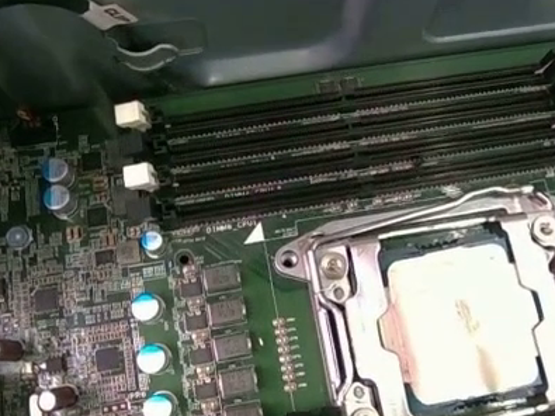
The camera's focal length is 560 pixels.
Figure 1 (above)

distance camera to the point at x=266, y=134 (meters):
0.184
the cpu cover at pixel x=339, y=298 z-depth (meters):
0.170
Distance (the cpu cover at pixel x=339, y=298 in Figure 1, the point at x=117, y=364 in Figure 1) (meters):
0.069
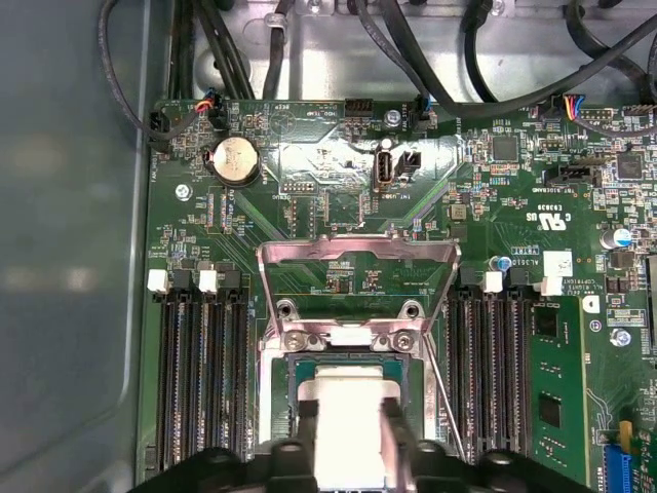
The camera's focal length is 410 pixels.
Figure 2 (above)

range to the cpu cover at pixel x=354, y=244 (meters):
0.180
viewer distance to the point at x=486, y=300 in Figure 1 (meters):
0.167
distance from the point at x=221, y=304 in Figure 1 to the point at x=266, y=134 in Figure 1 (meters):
0.057
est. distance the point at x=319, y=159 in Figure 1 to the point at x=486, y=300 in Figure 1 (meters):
0.068
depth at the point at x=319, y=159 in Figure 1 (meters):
0.182
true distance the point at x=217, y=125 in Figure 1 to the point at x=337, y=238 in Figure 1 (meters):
0.054
